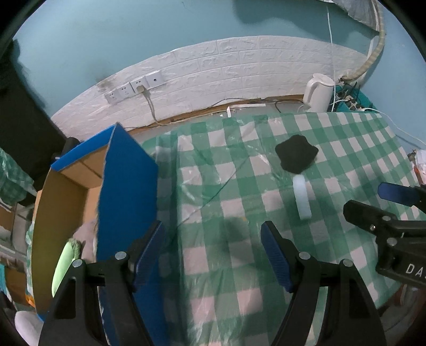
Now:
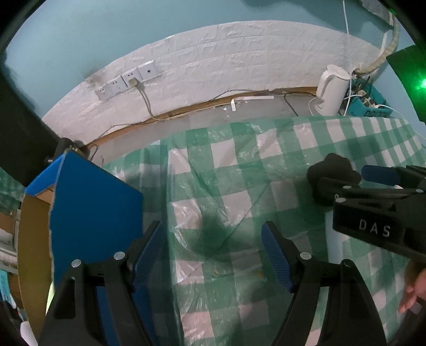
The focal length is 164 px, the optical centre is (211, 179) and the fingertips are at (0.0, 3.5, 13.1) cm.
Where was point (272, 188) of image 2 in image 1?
[251, 161]
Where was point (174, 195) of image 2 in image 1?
[182, 164]
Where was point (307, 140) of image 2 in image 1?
[278, 129]
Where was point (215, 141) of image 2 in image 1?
[211, 130]
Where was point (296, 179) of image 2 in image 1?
[269, 154]
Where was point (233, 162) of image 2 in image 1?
[223, 143]
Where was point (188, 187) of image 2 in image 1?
[192, 159]
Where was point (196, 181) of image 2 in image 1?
[197, 155]
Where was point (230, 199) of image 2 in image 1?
[221, 167]
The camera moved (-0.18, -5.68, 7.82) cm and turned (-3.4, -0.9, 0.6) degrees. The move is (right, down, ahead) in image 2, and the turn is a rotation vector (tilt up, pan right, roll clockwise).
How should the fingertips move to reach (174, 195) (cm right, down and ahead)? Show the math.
In image 1: (182, 164)
Lens distortion: small
With the camera's turn undone = (182, 164) rotated by (3.4, 0.9, -0.6) degrees = (184, 154)
Shift in y = 154 - 195 = -41 px
Pixels from centre = 154 - 179 = -25 px
Depth = (focal length × move down - pixels from centre × move ahead) / shift = (164 × (-5.68) - (-25) × 7.82) / (-41) = (-931.52 - (-195.5)) / (-41) = -736.02 / (-41) = 18.0 cm
Right of the camera = (x - centre x) × depth / focal length = (174 - 211) × 18.0 / 164 = -4.1 cm
Down from the camera = (y - centre y) × depth / focal length = (195 - 179) × 18.0 / 164 = 1.8 cm
Offset = (right, down, depth) - fingertips = (-4.1, 1.8, 18.0) - (0.0, 3.5, 13.1) = (-4.1, -1.7, 4.9) cm
Would the fingertips close on that exact spot? no
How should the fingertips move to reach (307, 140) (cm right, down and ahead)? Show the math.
In image 1: (278, 129)
Lens distortion: too large to triangulate
Depth ≈ 18.8 cm
Right of the camera ≈ 12.9 cm
Down from the camera ≈ -5.2 cm
Offset = (right, down, depth) - fingertips = (12.9, -5.2, 18.8) - (0.0, 3.5, 13.1) = (12.9, -8.7, 5.7) cm
Would the fingertips close on that exact spot? no
